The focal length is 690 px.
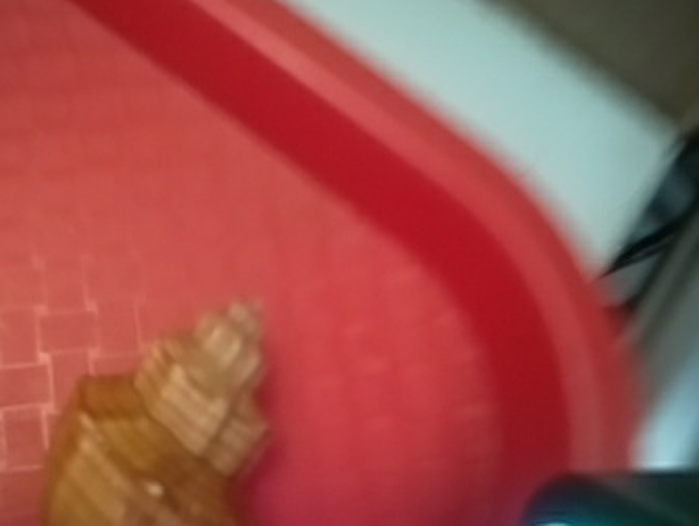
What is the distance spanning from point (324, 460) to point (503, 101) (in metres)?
0.080

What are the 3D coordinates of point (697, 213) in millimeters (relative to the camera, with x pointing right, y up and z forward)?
(69, 10, 143)

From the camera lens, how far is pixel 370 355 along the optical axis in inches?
4.78

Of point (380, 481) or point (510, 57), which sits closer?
point (380, 481)

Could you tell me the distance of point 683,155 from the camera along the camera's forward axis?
5.93 inches

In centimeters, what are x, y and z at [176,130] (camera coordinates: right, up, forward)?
(-3.1, 2.4, 12.5)

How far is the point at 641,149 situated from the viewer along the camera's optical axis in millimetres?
150

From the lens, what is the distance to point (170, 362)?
8.6cm

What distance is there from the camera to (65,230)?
0.114m

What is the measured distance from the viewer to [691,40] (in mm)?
134

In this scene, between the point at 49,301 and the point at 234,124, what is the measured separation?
46 mm

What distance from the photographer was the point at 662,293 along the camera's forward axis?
0.439 feet

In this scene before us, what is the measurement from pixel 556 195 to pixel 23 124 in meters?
0.101

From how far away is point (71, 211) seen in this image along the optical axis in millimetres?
116

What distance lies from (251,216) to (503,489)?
0.212 ft

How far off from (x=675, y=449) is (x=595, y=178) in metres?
0.056

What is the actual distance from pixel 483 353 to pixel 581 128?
0.178 ft

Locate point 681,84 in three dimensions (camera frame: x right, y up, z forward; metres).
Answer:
(0.065, 0.035, 0.142)

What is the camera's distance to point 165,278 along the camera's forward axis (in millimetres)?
116

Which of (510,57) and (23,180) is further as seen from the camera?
(510,57)

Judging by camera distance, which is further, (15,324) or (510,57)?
(510,57)
